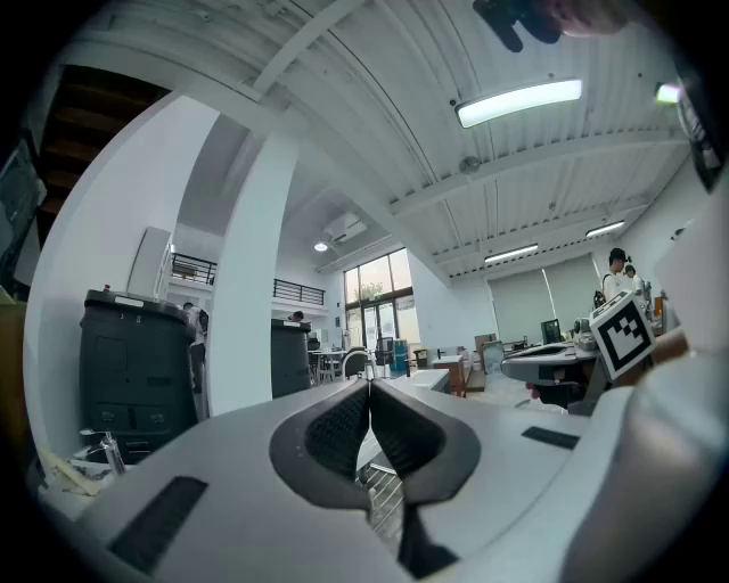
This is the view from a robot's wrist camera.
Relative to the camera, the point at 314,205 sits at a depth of 5.103 m.
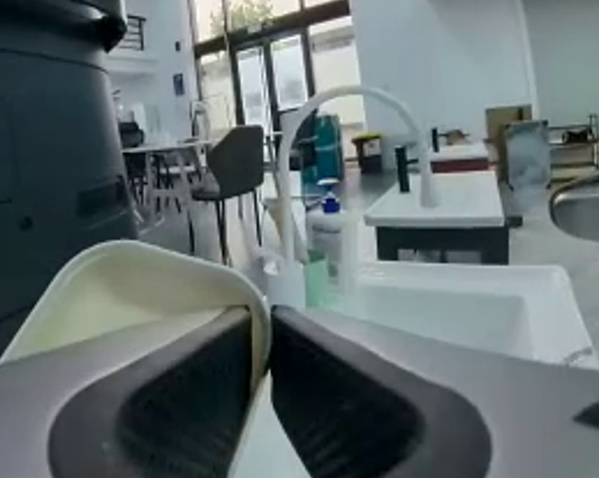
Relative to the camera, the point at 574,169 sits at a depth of 3.839 m.
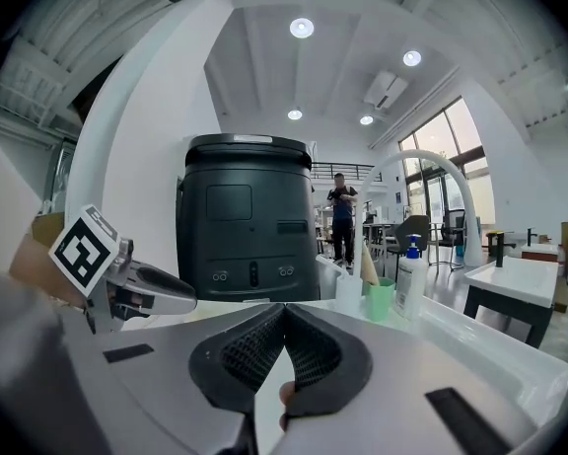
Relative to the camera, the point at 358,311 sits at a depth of 0.295 m.
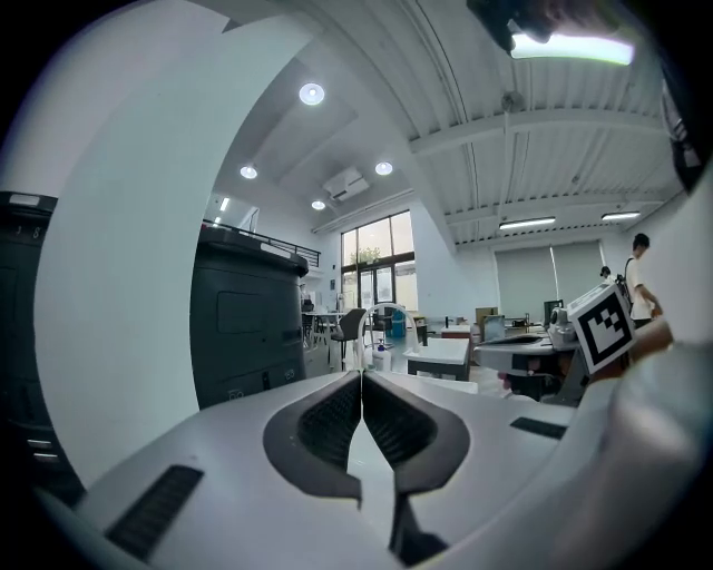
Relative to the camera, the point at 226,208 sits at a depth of 4.573 m.
